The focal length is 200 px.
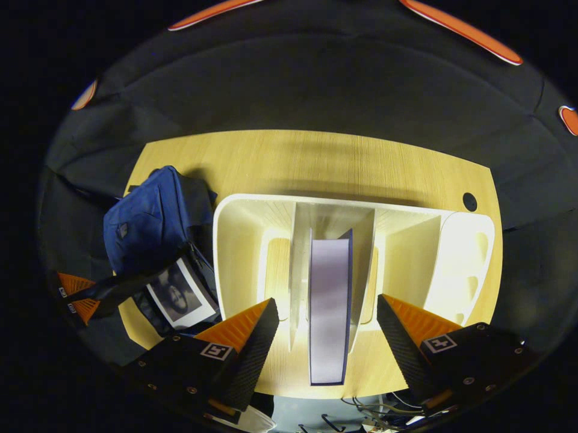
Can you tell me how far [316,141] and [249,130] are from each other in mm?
162

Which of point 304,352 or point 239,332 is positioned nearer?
point 239,332

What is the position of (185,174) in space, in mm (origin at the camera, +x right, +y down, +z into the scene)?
(-258, -115, 412)

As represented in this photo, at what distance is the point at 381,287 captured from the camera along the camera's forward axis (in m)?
0.298

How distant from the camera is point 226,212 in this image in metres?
0.206

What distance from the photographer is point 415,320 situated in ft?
0.269

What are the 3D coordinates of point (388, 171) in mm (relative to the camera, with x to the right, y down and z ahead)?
(199, -108, 345)

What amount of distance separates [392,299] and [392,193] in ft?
0.931

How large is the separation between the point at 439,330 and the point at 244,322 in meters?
0.121

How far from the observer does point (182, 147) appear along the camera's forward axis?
42.3 cm

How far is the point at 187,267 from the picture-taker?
31.0cm

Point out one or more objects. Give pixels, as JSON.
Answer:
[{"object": "cream plastic bookshelf", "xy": [462, 264]}]

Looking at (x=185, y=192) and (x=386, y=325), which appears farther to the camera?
(x=185, y=192)

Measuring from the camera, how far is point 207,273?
315mm

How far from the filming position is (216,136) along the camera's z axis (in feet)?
1.349

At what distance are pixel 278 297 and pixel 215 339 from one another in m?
0.271

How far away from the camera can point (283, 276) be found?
342 millimetres
